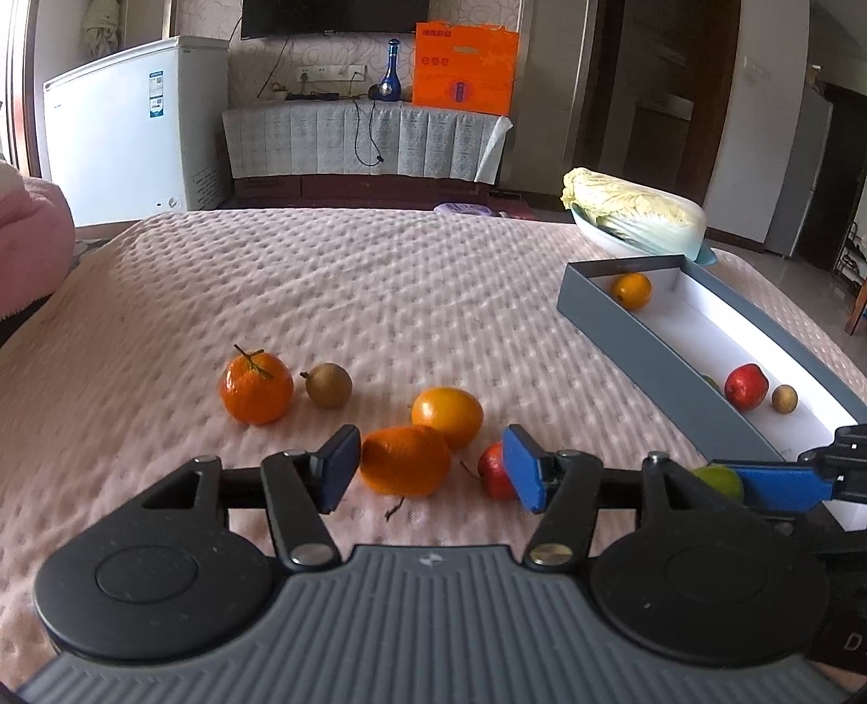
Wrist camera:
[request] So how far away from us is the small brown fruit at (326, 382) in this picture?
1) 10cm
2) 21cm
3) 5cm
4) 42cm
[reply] 2
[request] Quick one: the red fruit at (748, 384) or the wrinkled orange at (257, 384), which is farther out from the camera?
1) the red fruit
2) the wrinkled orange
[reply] 1
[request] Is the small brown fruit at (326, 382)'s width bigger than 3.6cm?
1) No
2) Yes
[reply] 1
